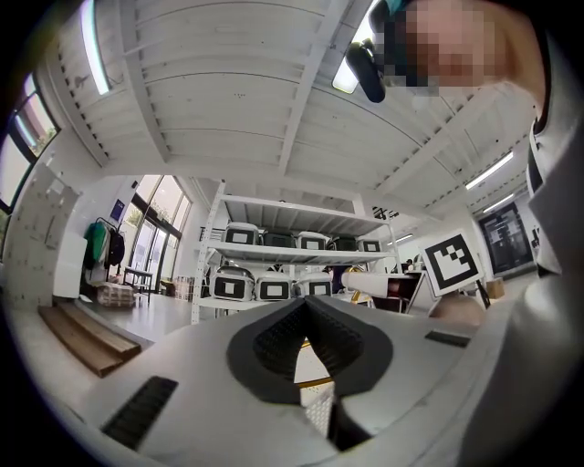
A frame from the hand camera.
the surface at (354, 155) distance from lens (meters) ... 1.664
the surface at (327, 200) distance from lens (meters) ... 4.186
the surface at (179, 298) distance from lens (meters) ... 2.972
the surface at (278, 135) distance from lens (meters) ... 1.425
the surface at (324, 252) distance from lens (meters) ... 1.135
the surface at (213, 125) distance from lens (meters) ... 1.208
